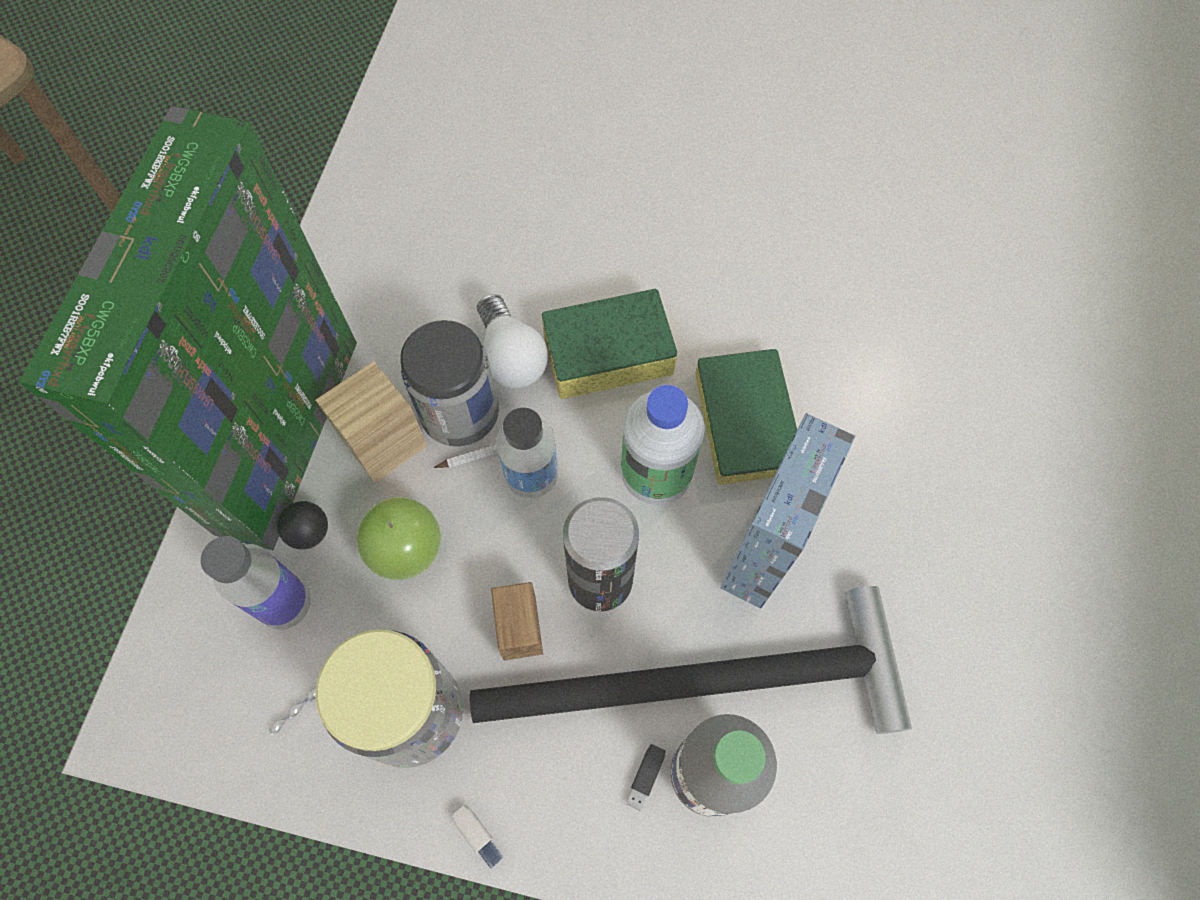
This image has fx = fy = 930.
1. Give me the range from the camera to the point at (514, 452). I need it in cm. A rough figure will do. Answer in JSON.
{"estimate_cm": 72}
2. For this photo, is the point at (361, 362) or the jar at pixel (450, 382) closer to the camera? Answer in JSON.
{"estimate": "jar at pixel (450, 382)"}
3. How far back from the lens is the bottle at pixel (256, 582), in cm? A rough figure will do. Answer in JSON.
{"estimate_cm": 66}
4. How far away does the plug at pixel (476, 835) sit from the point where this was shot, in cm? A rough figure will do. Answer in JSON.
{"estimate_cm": 68}
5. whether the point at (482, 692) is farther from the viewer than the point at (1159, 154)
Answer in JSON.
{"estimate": false}
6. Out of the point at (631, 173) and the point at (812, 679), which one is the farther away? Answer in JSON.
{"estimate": "point at (631, 173)"}
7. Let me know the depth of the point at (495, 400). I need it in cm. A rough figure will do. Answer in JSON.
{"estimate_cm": 79}
